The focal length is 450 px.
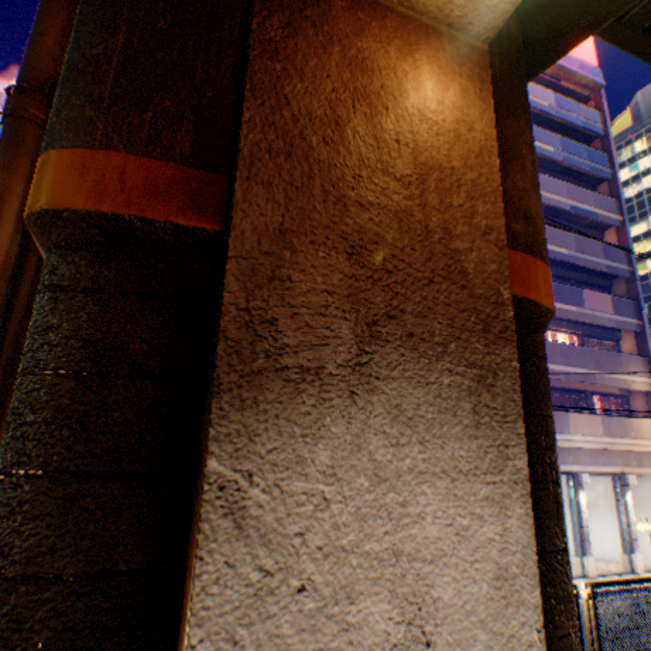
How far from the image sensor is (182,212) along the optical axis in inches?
90.4

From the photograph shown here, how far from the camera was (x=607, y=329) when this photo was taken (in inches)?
941

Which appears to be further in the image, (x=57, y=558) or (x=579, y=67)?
(x=579, y=67)

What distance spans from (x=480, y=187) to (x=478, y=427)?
4.58ft

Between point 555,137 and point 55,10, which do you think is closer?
point 55,10

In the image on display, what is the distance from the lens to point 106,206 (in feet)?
7.22

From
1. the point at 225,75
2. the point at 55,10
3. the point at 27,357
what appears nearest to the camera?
the point at 27,357

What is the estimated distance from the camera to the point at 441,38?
289 cm

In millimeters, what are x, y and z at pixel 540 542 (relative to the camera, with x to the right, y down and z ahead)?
(1235, 1249, 2459)

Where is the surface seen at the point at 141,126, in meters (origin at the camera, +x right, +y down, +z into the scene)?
(-0.91, -0.99, 2.38)

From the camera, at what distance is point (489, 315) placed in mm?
2336

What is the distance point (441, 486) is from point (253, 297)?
1.16 m

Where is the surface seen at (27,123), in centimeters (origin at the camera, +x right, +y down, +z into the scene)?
(-159, -108, 259)

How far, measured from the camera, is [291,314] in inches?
77.4

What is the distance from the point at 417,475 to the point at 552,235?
24162 mm

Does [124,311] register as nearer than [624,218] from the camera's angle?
Yes

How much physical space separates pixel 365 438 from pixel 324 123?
1.58m

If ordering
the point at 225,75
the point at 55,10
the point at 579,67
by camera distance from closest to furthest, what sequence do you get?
the point at 225,75 < the point at 55,10 < the point at 579,67

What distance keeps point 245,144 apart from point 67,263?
0.98m

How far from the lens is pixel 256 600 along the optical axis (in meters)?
1.58

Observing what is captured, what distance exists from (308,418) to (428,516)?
0.67 metres

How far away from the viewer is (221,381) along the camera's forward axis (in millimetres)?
1778

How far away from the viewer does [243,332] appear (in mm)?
1869
